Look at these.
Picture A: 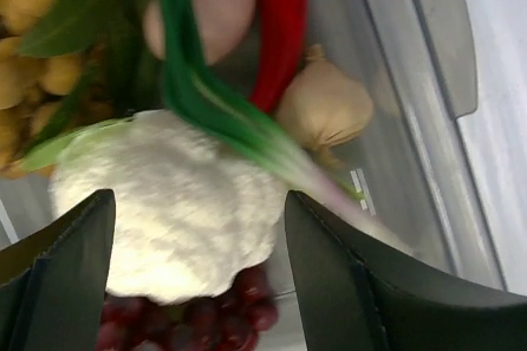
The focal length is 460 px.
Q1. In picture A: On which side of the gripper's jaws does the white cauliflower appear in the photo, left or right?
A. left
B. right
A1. A

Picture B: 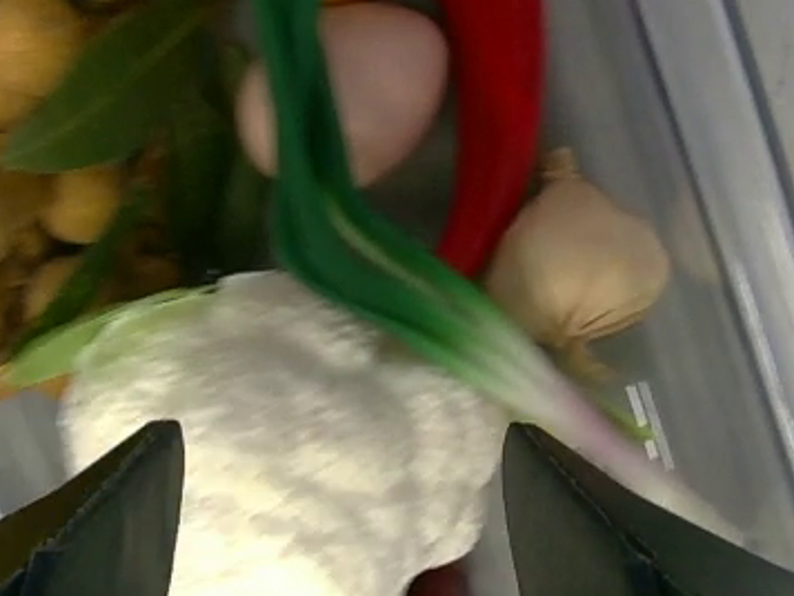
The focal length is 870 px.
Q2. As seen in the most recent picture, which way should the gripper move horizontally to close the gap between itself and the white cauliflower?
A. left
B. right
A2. A

